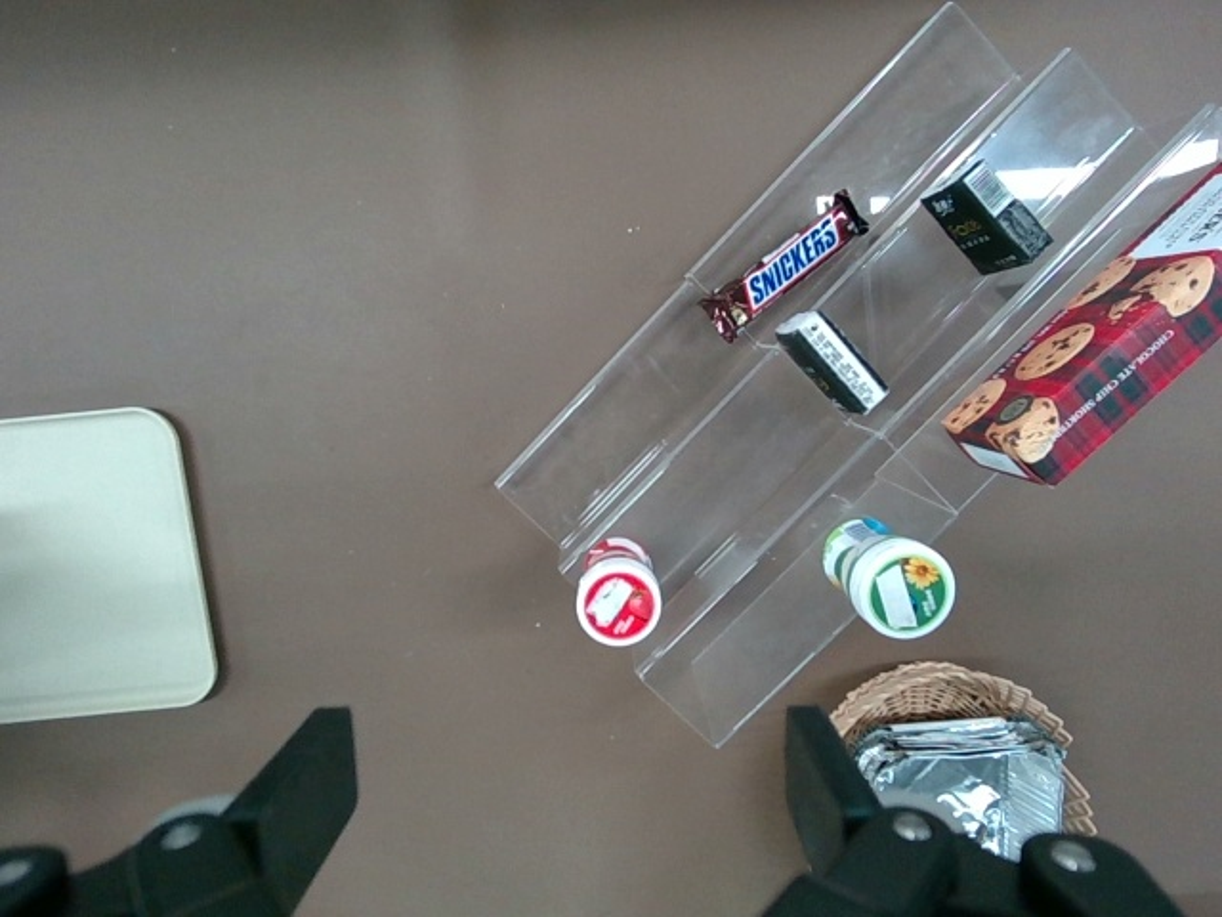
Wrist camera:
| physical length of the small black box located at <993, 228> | 7 cm |
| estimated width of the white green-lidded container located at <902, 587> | 5 cm |
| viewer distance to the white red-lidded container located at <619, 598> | 43 cm |
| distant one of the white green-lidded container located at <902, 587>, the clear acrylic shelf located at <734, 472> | the clear acrylic shelf |
